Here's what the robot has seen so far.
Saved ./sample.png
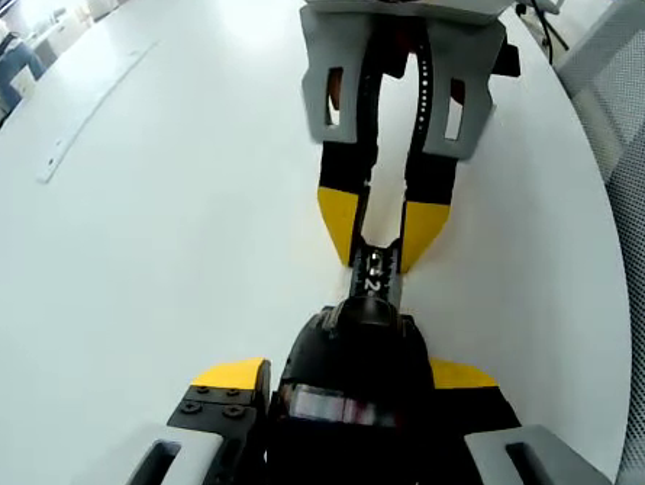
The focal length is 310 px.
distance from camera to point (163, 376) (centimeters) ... 15.9
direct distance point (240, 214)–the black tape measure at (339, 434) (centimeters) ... 16.3
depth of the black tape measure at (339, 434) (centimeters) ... 6.8
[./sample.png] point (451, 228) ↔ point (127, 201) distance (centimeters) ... 25.3
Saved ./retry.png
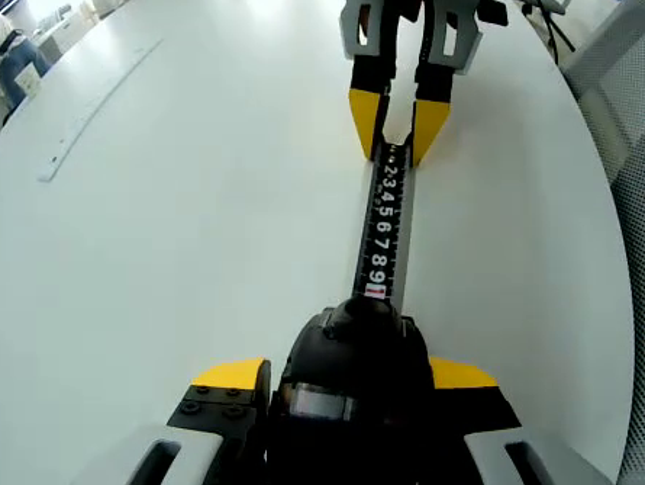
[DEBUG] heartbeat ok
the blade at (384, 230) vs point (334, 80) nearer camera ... blade at (384, 230)
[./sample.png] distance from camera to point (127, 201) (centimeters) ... 22.6
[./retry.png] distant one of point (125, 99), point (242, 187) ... point (125, 99)
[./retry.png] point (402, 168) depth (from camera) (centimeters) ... 19.4
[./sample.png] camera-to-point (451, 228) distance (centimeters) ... 18.1
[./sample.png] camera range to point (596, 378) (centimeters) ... 12.1
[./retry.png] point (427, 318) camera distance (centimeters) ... 15.8
